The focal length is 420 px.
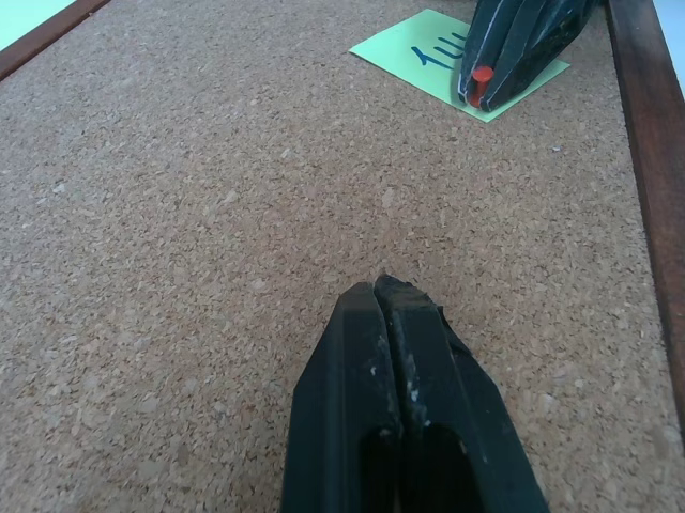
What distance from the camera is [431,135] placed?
141mm

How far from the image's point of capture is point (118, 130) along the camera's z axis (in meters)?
0.156

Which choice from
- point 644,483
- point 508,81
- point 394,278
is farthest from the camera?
point 508,81

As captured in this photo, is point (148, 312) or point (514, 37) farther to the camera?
point (514, 37)

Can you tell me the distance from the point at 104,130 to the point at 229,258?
87 millimetres

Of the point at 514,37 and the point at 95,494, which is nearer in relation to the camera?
the point at 95,494

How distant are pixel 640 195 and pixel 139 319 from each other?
0.141m

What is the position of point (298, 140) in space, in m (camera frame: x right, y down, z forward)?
(-0.015, -0.042, 0.144)

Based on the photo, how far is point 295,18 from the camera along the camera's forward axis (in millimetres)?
201

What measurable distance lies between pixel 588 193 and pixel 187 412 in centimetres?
12.1

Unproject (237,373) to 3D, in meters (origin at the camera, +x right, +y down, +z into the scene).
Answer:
(-0.024, 0.026, 0.096)

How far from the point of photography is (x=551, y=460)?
80 millimetres

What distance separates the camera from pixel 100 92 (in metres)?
0.174

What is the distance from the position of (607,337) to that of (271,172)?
103 mm

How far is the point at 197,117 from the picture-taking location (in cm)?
15.7

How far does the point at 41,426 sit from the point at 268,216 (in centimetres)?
7.5

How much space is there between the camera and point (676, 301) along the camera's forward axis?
0.096 metres

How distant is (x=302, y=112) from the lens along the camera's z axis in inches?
6.04

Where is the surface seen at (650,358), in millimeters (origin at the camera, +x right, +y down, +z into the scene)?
(67, 21, 90)

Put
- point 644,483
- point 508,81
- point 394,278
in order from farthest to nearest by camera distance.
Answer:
point 508,81 → point 394,278 → point 644,483

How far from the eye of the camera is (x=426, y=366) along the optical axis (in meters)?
0.066

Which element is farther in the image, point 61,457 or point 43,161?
point 43,161

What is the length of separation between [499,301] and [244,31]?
0.174 metres
